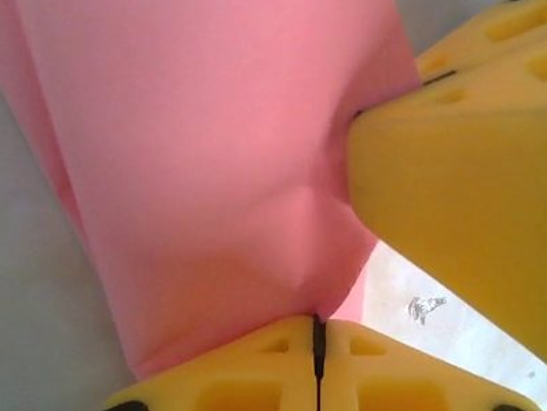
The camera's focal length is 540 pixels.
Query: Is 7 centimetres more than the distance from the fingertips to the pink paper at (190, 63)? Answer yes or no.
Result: yes
